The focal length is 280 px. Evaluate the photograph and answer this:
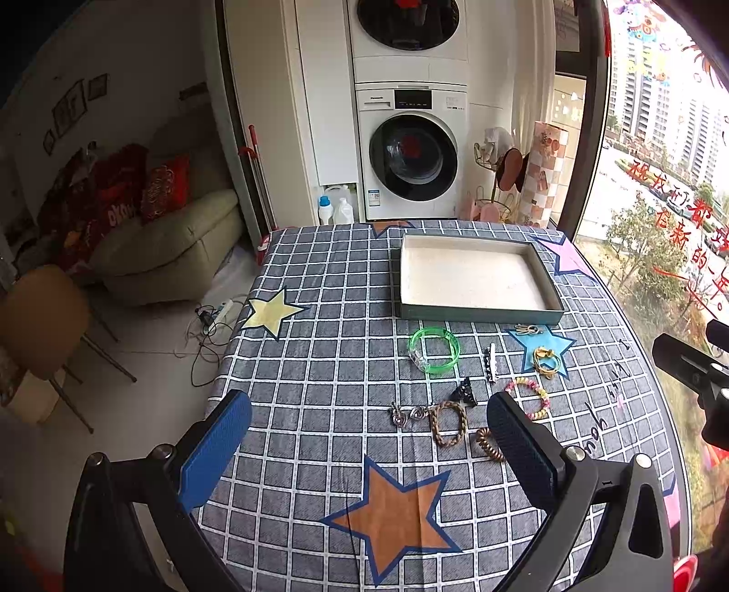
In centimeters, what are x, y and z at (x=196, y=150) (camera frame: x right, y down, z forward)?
(-96.5, -91.0, 117.5)

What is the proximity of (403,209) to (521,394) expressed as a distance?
1.475 metres

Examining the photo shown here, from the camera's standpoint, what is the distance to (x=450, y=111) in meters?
1.155

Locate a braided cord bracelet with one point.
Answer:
[449, 422]

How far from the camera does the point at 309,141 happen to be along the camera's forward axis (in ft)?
4.136

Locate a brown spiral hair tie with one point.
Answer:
(489, 444)

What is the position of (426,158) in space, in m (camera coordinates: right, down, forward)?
(0.298, -0.775, 1.257)

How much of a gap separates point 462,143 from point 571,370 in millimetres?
1400

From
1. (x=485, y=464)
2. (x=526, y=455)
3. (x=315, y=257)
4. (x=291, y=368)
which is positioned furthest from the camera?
(x=315, y=257)

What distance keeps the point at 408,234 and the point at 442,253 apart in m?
0.081

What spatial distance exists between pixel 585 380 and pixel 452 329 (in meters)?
0.243

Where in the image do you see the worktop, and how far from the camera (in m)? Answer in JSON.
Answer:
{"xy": [319, 364], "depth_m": 0.402}

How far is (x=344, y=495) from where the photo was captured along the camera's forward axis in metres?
0.274

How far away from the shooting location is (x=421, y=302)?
47.0cm

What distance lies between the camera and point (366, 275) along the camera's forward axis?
21.02 inches

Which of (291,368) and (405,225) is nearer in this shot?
(291,368)

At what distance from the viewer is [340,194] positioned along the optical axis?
5.131 ft

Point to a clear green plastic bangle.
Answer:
(434, 349)

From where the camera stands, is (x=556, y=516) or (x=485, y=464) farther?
(x=485, y=464)

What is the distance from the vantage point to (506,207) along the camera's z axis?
1.500 meters

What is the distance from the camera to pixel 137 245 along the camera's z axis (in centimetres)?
98.5
